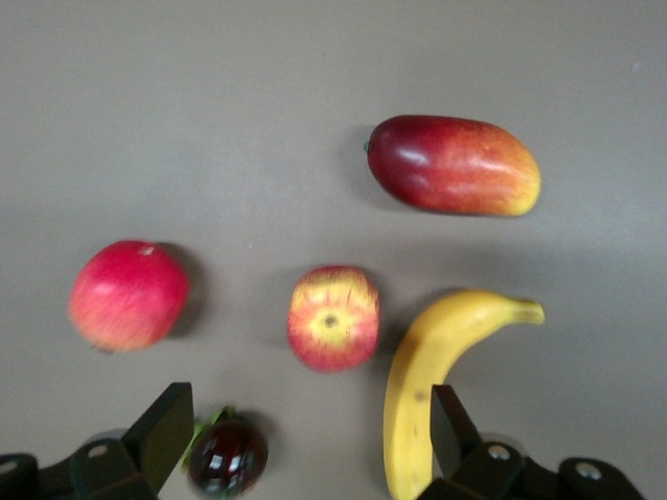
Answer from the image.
- Sliding the fruit at x=439, y=164 straight sideways in the image until it meets the apple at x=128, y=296, which direction would it travel: right or left?
- left
- Swiping on a touchscreen showing this image from the apple straight over to the banana, would the swipe go left or right?
- right
- Sorting by position in the frame with the lowest in the image listed first, which of the fruit at x=439, y=164 or the banana comes first?
- the banana
- With the picture turned half a revolution, where would the banana lie relative to the gripper, right or left?
- left
- On which side should I place a label so it stays clear of the fruit at x=439, y=164, left or right?
- left
- If fog creeps into the image from the bottom edge, which of the fruit at x=439, y=164 or the apple is swallowed first?
- the apple
